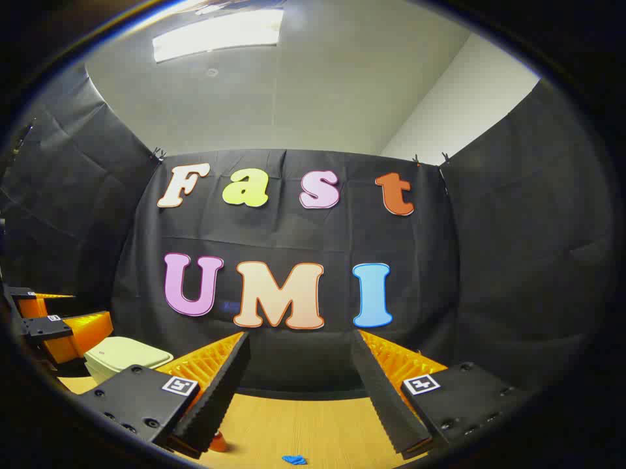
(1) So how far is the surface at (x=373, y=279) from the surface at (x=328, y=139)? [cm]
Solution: Approximately 219.8 centimetres.
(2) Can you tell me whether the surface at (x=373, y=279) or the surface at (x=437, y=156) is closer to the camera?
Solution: The nearer one is the surface at (x=373, y=279).
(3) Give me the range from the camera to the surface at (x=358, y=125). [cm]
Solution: The depth is 220.9 centimetres.
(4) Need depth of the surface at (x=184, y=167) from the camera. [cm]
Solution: The depth is 108.3 centimetres.
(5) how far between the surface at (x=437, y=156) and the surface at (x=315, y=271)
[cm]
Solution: My estimate is 170.8 centimetres.
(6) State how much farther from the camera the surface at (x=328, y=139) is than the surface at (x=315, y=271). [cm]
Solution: Just about 154.3 centimetres.
